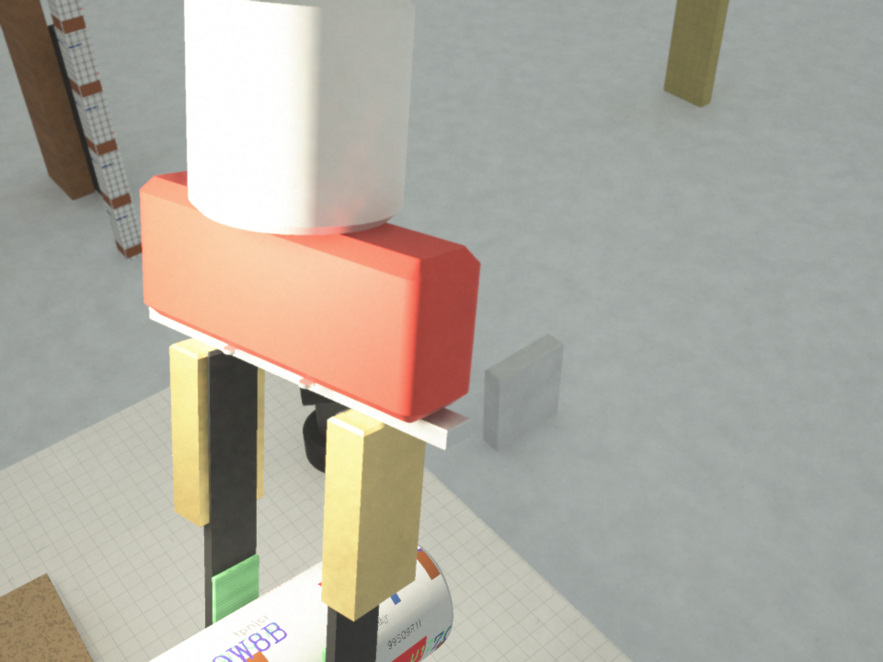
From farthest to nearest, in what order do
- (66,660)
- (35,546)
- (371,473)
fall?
(35,546) > (66,660) > (371,473)

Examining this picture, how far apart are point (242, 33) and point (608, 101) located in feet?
10.151

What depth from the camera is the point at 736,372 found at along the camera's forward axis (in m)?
2.237

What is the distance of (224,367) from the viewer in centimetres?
32.5

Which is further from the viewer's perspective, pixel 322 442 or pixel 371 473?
pixel 322 442

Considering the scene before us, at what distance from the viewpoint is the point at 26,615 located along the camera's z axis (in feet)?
2.422

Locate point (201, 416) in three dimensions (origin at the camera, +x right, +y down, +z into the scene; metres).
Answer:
(-0.079, 0.028, 0.324)

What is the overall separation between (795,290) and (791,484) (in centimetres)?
64.9

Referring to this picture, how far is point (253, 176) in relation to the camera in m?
0.257

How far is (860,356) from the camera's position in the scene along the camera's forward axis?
89.51 inches

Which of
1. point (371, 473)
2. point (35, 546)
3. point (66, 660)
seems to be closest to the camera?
point (371, 473)

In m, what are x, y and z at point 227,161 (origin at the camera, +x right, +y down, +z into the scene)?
(-0.056, -0.045, 0.258)

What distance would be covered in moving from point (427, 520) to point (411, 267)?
0.636m

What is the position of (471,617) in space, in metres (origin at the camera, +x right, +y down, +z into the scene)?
(0.024, 0.230, 0.788)

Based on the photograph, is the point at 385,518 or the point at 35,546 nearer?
the point at 385,518

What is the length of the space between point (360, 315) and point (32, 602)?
1.970 feet

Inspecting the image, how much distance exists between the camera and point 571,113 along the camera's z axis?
10.329 ft

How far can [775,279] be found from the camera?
2.491 m

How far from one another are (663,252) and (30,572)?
203.1 cm

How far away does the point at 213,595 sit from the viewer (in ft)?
1.152

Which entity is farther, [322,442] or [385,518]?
[322,442]

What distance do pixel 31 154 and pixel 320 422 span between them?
8.139ft

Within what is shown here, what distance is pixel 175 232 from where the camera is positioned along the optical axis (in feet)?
1.005
